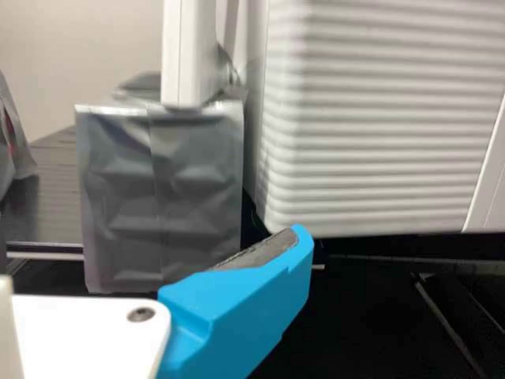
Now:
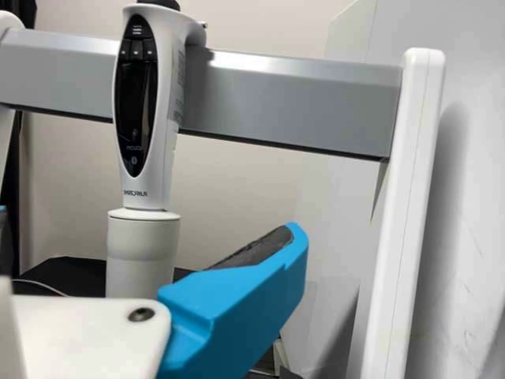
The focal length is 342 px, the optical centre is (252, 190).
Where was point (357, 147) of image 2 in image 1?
out of view
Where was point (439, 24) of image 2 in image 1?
out of view
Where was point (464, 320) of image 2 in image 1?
out of view
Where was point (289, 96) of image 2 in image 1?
out of view
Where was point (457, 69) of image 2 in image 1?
out of view
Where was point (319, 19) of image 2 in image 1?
out of view
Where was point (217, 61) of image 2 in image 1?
out of view
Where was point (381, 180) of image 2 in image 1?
out of view
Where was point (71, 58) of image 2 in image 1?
out of view
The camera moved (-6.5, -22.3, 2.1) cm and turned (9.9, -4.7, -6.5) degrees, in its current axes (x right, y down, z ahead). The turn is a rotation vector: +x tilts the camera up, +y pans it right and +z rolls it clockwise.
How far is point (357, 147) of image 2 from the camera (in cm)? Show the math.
Same point in image 1: out of view, so can't triangulate
Depth ≈ 18.2 cm
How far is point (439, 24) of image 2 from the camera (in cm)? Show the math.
Same point in image 1: out of view, so can't triangulate
Depth ≈ 22.1 cm
